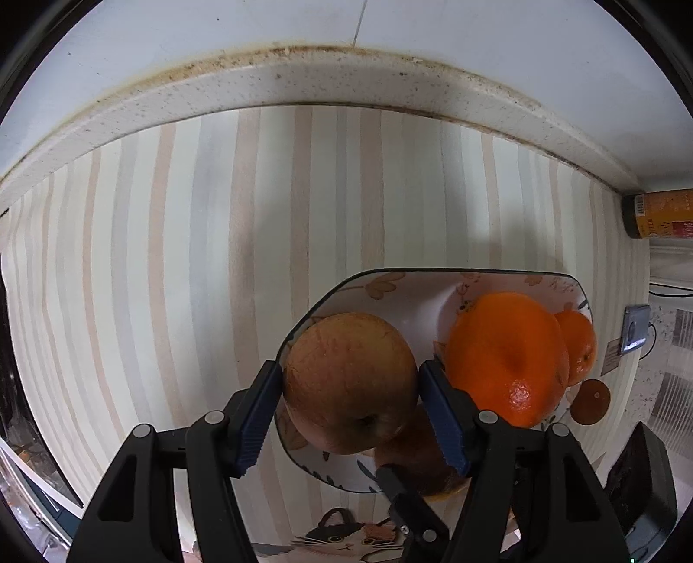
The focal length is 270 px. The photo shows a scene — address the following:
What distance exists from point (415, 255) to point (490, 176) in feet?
0.304

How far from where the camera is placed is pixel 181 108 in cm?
11.8

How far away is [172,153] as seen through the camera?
0.133m

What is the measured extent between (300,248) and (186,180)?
0.302 feet

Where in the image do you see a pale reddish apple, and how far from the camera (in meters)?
(347, 381), 0.090 meters

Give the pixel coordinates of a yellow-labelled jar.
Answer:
(658, 215)

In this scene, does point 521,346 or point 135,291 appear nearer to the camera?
point 521,346

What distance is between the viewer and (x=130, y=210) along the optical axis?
5.23 inches

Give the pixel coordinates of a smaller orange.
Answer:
(578, 347)

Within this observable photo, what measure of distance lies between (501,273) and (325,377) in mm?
125

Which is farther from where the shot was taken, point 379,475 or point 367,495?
point 367,495

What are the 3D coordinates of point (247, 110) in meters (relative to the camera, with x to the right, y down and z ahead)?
(-0.068, -0.123, 0.137)

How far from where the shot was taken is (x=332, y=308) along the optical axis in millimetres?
135

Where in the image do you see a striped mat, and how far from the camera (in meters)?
[173,260], 0.143 meters

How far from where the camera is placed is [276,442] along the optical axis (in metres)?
0.166

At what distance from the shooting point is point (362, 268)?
0.161m

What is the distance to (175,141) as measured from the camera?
132 mm

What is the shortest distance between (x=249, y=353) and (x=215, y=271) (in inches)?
2.18

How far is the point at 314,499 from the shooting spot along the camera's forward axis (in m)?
0.177

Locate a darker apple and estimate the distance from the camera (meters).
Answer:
[416, 451], 0.108 meters

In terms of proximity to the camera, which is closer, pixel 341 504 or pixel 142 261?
pixel 142 261

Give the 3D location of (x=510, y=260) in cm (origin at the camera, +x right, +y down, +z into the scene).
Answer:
(12.5, -2.6, 17.7)
